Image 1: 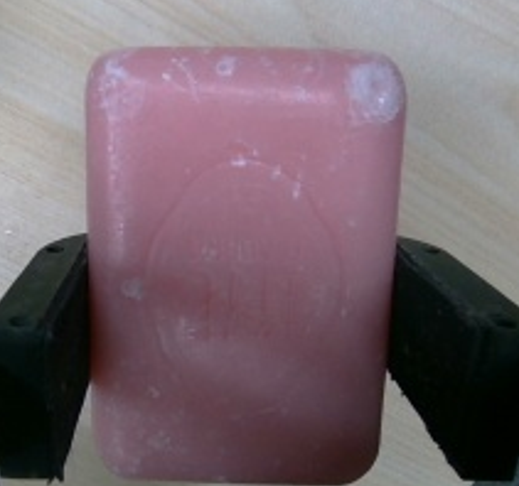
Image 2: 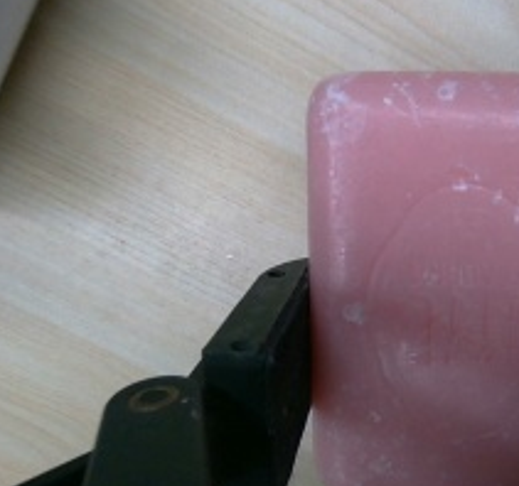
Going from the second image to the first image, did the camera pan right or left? right
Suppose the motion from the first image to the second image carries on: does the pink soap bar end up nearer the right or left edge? right
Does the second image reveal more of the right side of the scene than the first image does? no
